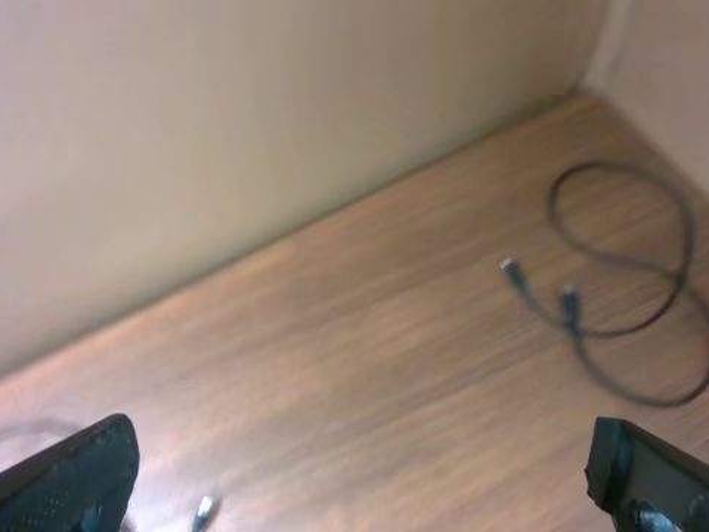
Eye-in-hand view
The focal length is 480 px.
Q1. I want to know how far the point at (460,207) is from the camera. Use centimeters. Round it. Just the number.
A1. 55

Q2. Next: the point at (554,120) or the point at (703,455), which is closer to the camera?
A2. point at (703,455)

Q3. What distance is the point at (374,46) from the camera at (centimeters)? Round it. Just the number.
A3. 43

